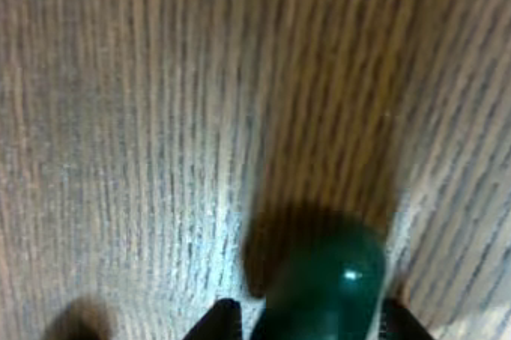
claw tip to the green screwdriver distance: 12 mm
